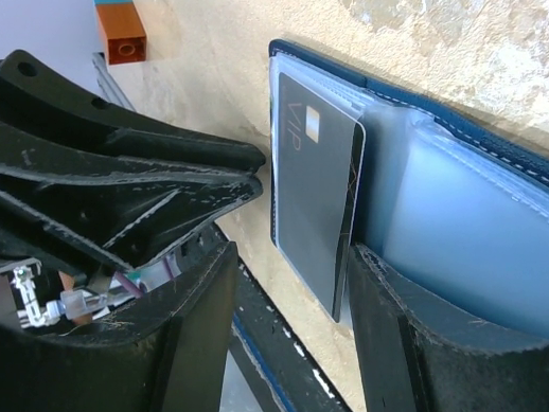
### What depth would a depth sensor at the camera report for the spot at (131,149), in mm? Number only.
196

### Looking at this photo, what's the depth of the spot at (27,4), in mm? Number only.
544

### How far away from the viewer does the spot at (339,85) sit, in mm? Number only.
127

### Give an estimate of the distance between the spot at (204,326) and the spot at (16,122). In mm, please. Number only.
143

